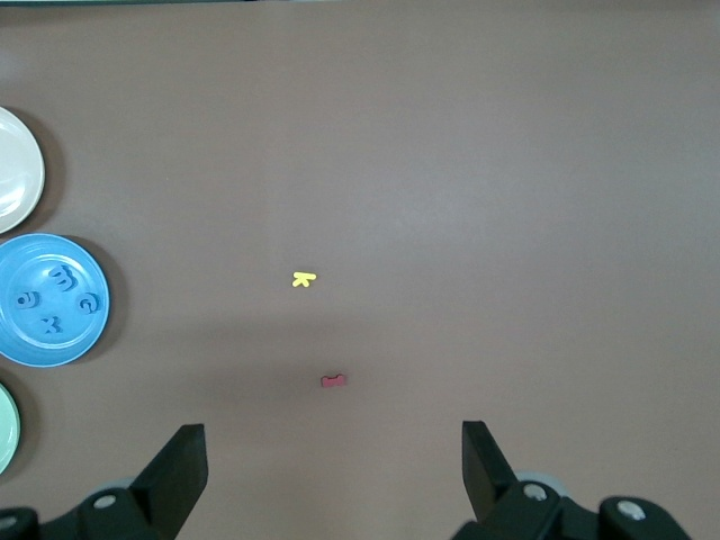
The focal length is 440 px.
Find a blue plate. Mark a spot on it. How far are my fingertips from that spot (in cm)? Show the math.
Where the fingertips would meet: at (333, 430), depth ≈ 16.4 cm
Blue plate: at (53, 286), depth ≈ 65.6 cm
Forward = object depth - fingertip depth = 65.6 - 16.4 = 49.2 cm
Right of the fingertips ≈ -45.9 cm
Down from the fingertips ≈ -3.8 cm
Distance = sqrt(forward^2 + right^2 + down^2) = sqrt(49.2^2 + (-45.9)^2 + (-3.8)^2) = 67.4 cm
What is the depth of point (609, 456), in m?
0.681
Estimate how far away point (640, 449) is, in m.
0.681
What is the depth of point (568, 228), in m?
0.663
